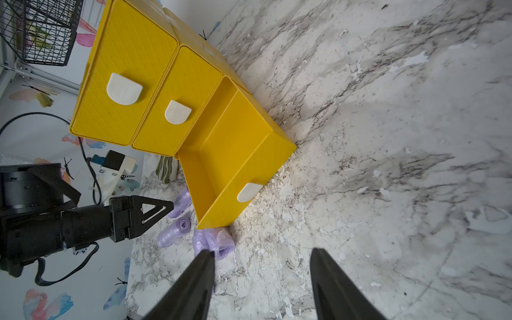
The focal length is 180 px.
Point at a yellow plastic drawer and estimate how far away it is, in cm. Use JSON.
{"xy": [134, 49], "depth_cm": 22.0}
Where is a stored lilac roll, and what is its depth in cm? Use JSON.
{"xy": [178, 229], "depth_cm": 38.1}
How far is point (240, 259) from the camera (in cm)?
29.0
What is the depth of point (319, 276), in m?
0.082
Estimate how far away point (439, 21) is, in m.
0.185
